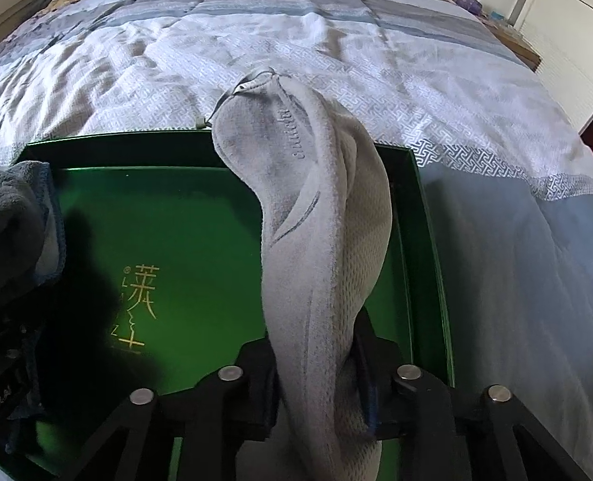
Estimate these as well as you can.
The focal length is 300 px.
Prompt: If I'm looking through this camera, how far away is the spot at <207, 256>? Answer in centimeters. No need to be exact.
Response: It's 16 cm away.

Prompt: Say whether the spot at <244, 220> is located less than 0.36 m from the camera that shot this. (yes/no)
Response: yes

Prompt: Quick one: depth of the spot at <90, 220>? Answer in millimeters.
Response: About 167 mm.

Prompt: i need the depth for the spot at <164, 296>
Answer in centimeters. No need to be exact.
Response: Close to 15 cm.

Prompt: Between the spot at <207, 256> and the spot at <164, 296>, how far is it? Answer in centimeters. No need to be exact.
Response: The distance is about 3 cm.

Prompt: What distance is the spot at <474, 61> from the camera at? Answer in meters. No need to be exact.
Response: 0.35 m or so.

